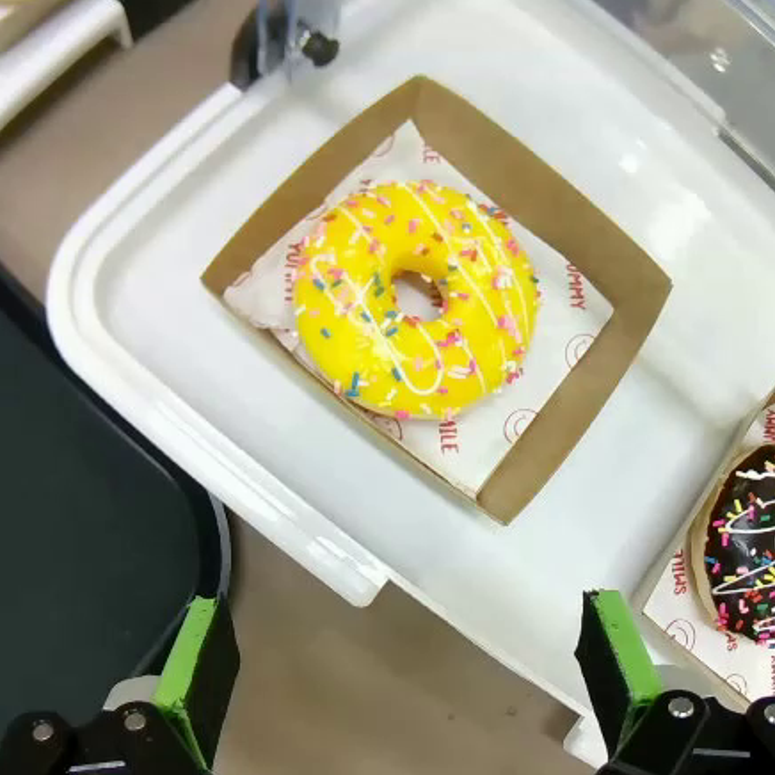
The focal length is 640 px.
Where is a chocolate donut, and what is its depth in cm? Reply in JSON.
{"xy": [774, 596], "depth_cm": 23.7}
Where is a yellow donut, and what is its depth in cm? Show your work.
Location: (399, 365)
Endpoints: (347, 198), (480, 398)
Size in the image = √((480 - 347)² + (398 - 198)²) = 240 px
Physical size ≈ 8.8 cm
Distance from the camera = focal length × physical size / size in the image = 640 × 8.8 / 240 = 23.5 cm
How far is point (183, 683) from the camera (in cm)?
10.8
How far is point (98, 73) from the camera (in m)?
0.251
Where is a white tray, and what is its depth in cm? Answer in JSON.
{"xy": [505, 36], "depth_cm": 30.2}
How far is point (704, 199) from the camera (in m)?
0.313
